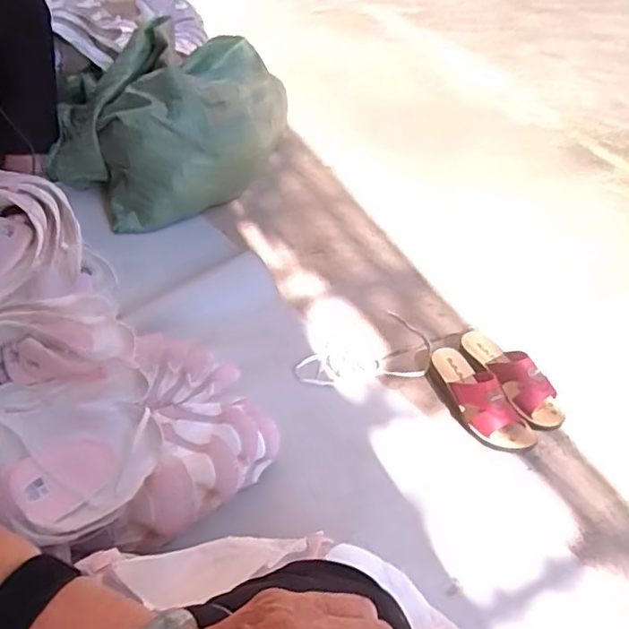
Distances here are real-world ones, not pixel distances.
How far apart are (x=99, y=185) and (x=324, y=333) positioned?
653 millimetres

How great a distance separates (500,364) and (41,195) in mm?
812

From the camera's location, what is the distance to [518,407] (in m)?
0.984

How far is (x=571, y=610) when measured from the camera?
0.772 m

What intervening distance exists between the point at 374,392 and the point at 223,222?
572mm

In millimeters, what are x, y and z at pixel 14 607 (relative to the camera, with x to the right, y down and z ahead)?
(-127, 124, 248)

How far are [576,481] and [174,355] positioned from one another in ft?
2.130

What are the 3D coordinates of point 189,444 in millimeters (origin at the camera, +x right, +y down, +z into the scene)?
(-169, 177, 793)

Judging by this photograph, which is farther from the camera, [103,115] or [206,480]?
[103,115]

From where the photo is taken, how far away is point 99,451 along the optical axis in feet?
2.330

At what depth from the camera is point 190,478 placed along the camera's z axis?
743mm

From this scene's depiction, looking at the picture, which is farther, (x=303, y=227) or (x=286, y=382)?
(x=303, y=227)

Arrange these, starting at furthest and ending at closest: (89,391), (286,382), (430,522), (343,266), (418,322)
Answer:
(343,266), (418,322), (286,382), (430,522), (89,391)

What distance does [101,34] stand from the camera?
1.390 m

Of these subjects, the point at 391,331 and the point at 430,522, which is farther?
the point at 391,331

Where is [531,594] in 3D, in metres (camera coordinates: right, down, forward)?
(0.290, 0.374, 0.782)

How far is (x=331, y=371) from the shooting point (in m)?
1.044

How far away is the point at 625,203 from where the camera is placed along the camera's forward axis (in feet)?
4.987

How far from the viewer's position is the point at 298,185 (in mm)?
1505

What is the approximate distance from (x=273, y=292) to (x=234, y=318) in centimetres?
10.8

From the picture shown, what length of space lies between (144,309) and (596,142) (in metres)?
1.457

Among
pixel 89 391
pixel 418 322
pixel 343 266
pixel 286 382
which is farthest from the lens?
pixel 343 266

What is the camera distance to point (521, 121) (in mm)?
1847
